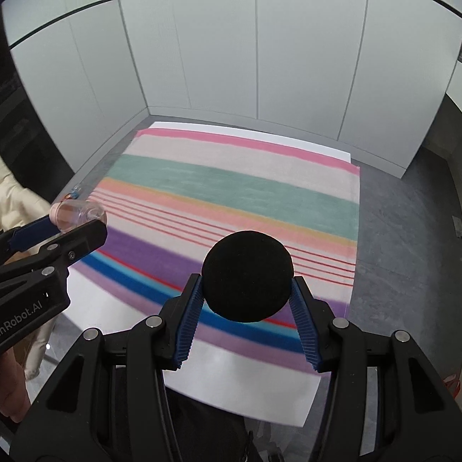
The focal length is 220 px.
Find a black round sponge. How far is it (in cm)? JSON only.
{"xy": [248, 272], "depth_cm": 11.8}
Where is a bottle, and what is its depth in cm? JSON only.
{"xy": [68, 214], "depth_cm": 12.8}
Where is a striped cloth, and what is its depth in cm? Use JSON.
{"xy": [185, 186], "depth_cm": 41.8}
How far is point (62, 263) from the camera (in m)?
0.088
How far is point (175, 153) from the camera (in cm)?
47.5
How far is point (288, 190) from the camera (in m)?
0.403
